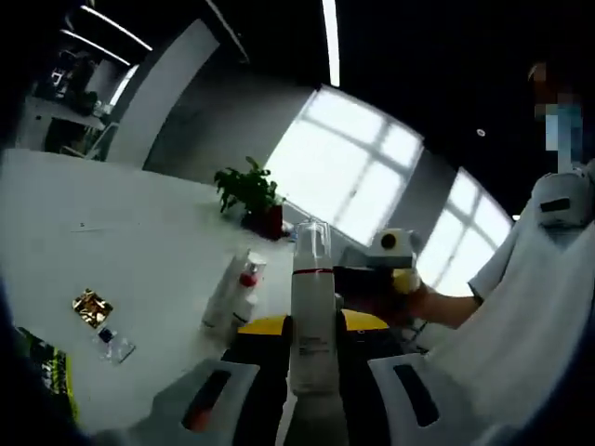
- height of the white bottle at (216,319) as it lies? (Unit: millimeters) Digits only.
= 172
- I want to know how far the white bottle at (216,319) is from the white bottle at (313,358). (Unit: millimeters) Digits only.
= 264
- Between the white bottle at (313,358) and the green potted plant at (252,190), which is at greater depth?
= green potted plant
